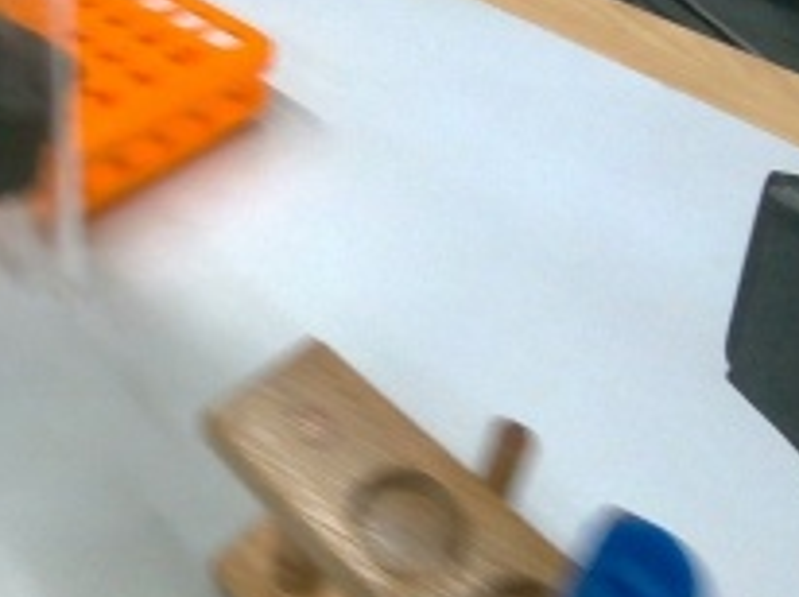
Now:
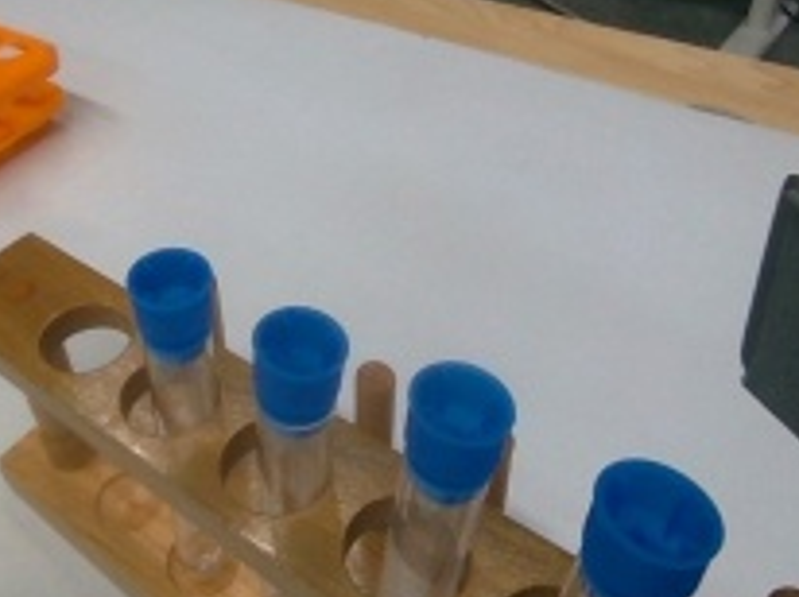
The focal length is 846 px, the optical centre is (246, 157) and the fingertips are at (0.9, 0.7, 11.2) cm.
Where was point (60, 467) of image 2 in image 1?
[285, 589]
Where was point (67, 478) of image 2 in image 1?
out of view
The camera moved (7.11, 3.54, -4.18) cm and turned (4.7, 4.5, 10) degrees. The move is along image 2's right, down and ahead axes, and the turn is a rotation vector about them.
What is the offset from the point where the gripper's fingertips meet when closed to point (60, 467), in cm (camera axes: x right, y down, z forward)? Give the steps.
Match in image 1: (285, 589)
Lens distortion: small
Corrected for the turn = (285, 589) rotated by (-4.7, -4.5, -10) degrees = (303, 670)
Shift in x = 303 - 60 = 243 px
Pixels from centre = 303 - 246 = 57 px
Depth = (focal length * move right - pixels from centre * move ahead) / shift = (846 * 7.11 - 57 * (-4.18)) / 243 = (6015.06 - (-238.26)) / 243 = 6253.32 / 243 = 25.7 cm
Right of the camera = (x - centre x) * depth / focal length = (60 - 246) * 25.7 / 846 = -5.7 cm
Down from the camera = (y - centre y) * depth / focal length = (467 - 157) * 25.7 / 846 = 9.4 cm
Offset = (right, down, depth) - fingertips = (-5.7, 9.4, 25.7) - (0.9, 0.7, 11.2) = (-6.6, 8.7, 14.5) cm
Between the fingers? no
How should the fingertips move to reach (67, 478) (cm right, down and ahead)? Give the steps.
Match in image 1: out of view, so can't triangulate
Depth ≈ 25.3 cm
Right of the camera = (x - centre x) * depth / focal length = (67 - 246) * 25.3 / 846 = -5.4 cm
Down from the camera = (y - centre y) * depth / focal length = (478 - 157) * 25.3 / 846 = 9.6 cm
Offset = (right, down, depth) - fingertips = (-5.4, 9.6, 25.3) - (0.9, 0.7, 11.2) = (-6.3, 8.9, 14.1) cm
Between the fingers? no
